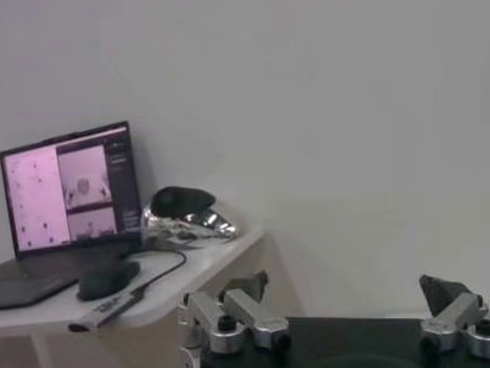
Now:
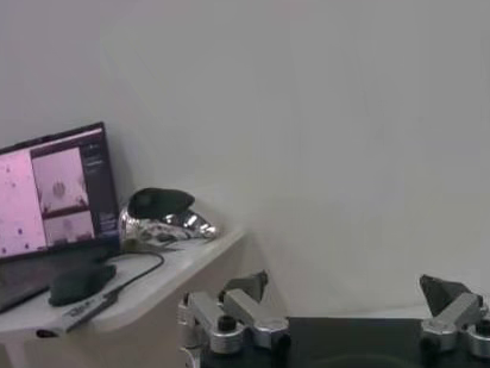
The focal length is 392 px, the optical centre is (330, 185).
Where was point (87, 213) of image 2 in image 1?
[110, 210]
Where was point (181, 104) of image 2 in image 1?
[203, 104]
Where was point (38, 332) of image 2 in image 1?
[70, 327]
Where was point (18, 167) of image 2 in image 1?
[44, 163]
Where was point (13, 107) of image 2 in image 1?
[41, 105]
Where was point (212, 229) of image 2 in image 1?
[232, 228]
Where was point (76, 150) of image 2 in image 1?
[100, 148]
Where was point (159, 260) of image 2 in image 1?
[182, 258]
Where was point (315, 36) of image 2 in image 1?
[338, 40]
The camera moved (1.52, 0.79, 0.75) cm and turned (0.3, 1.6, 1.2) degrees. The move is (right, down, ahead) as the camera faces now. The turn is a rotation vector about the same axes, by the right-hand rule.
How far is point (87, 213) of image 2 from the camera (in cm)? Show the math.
Same point in image 1: (110, 210)
Lens distortion: small
Corrected for the turn = (110, 210) rotated by (-0.3, -1.6, -1.2) degrees = (96, 217)
Disparity in x = 96 − 87 = 9 px, too small to triangulate
Depth ≈ 79.5 cm
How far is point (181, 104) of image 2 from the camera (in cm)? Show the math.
Same point in image 1: (203, 104)
Lens distortion: small
Corrected for the turn = (203, 104) rotated by (-0.3, -1.6, -1.2) degrees = (189, 108)
Disparity in x = 189 − 181 = 8 px, too small to triangulate
Depth ≈ 76.2 cm
